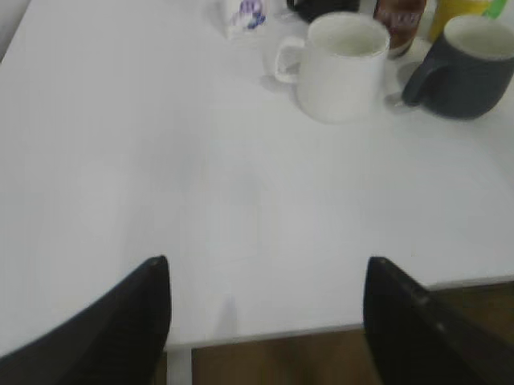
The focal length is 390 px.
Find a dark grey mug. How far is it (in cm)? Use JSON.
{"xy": [470, 67], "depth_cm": 39.2}
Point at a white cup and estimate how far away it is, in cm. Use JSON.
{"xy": [341, 66], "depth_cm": 37.9}
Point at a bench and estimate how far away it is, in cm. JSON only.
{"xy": [161, 184], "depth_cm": 38.2}
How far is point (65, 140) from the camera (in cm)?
41.8
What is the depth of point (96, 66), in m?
0.499
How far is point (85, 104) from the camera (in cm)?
45.4
